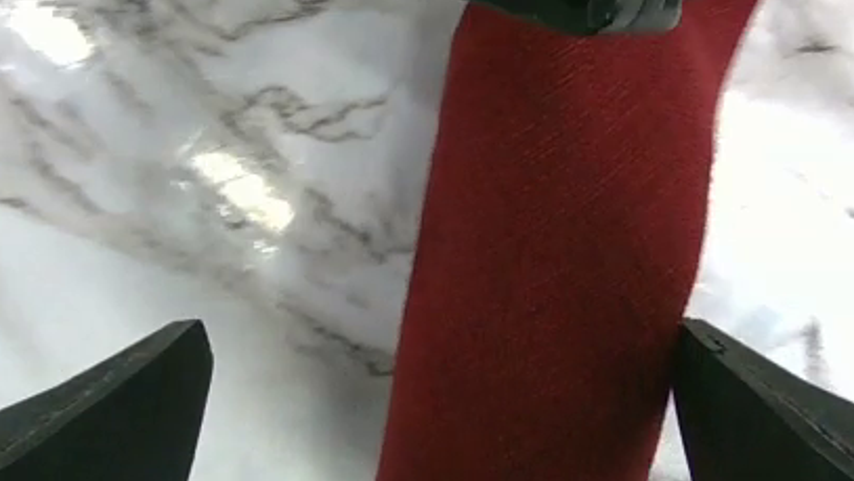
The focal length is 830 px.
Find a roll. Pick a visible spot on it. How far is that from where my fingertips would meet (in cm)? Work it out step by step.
Where the fingertips would meet: at (435, 342), depth ~ 14.9 cm
Roll: at (559, 356), depth ~ 14.0 cm
Forward = object depth - fingertip depth = 14.0 - 14.9 = -0.9 cm
Right of the fingertips ~ 2.1 cm
Down from the fingertips ~ 0.1 cm
Distance = sqrt(forward**2 + right**2 + down**2) = sqrt((-0.9)**2 + 2.1**2 + 0.1**2) = 2.3 cm
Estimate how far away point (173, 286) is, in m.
0.188
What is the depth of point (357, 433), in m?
0.194
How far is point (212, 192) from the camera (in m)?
0.184
